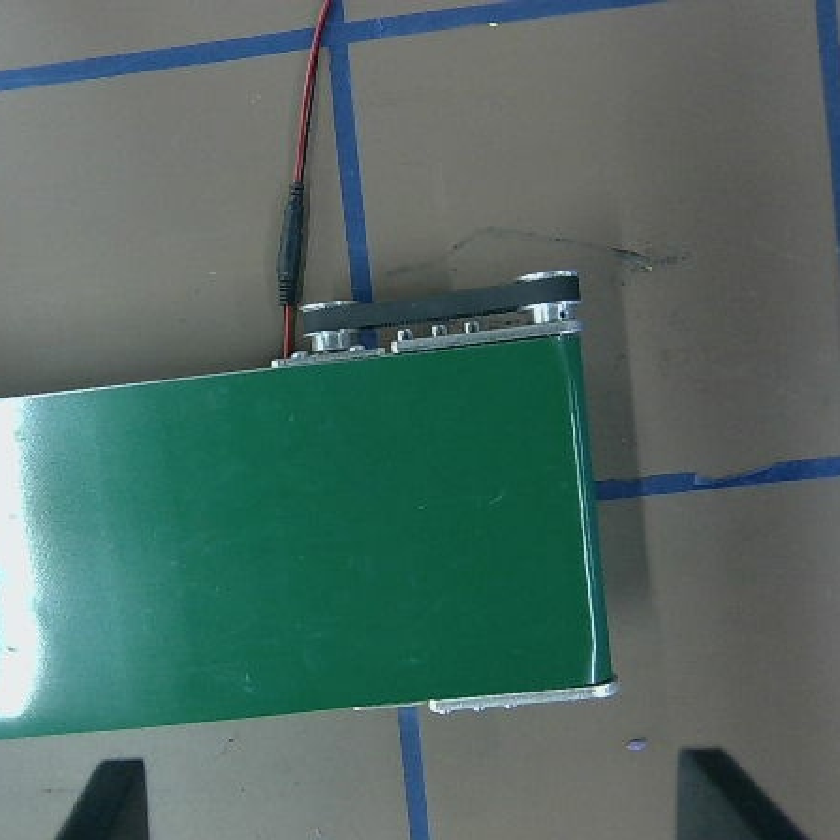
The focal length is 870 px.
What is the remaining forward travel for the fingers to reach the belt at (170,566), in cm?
22.3 cm.
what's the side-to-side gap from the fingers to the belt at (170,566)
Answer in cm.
8.8 cm left.
